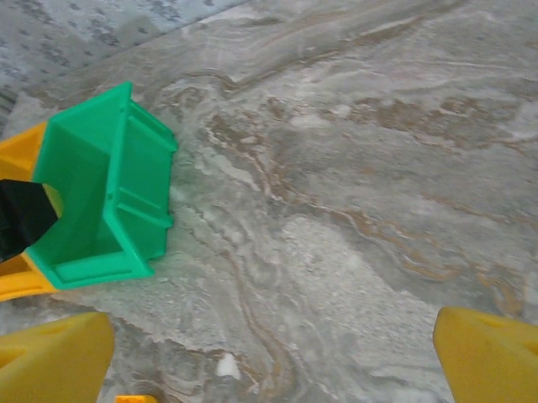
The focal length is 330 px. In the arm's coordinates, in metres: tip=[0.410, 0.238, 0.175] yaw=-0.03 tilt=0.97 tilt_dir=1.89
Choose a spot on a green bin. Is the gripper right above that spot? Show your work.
Green bin: at (81, 153)
Where the gripper would land: (376, 343)
Gap right in the image ≈ -0.278 m
Gap up in the image ≈ 0.201 m
Image right, in the arm's axes = (cos(yaw), sin(yaw)) = (cos(-0.03), sin(-0.03)) = (1.000, -0.030)
Image up, in the arm's axes = (-sin(yaw), cos(yaw)) = (0.030, 1.000)
Move = gap right · image right + gap up · image up = -0.278 · (1.000, -0.030) + 0.201 · (0.030, 1.000) = (-0.272, 0.209) m
Target = tip + move = (0.410, 0.238) + (-0.272, 0.209) = (0.138, 0.447) m
Length of the move = √((-0.272)² + 0.209²) = 0.343 m
Lined up (within 0.02 m)? 0.343 ≥ 0.02, so no
